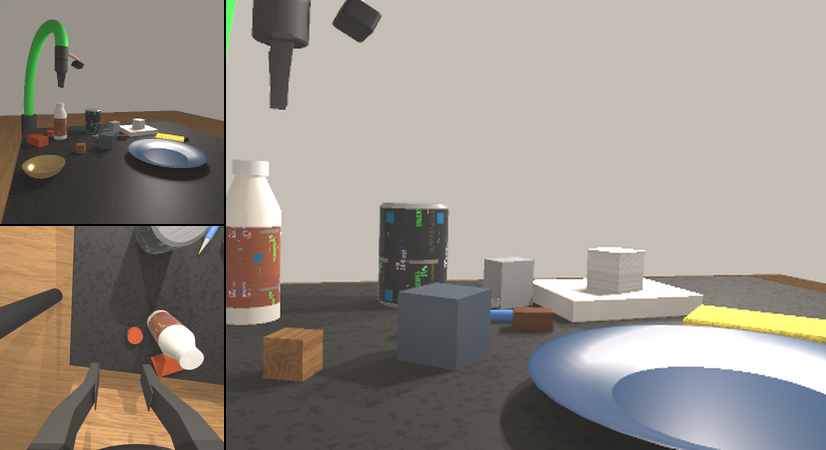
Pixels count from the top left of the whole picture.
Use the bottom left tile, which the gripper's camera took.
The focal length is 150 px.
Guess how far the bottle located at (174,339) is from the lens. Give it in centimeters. About 20.6 cm.
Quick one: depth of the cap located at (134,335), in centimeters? About 31.1 cm.
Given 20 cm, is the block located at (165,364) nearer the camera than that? No.
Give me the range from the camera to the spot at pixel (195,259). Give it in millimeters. About 266 mm.
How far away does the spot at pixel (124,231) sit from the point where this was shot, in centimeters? About 24.9 cm.
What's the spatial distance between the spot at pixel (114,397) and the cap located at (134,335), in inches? About 11.4 in.
